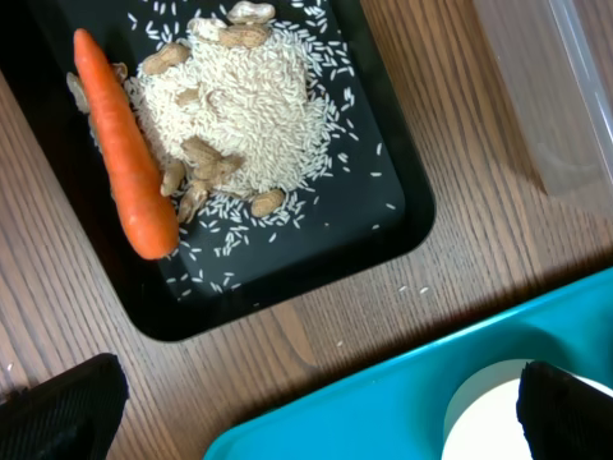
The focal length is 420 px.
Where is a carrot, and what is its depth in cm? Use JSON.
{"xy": [147, 215], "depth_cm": 23.9}
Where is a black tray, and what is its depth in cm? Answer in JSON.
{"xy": [317, 254], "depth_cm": 26.8}
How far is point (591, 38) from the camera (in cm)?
24.2
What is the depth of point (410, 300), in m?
0.275
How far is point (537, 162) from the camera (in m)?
0.253
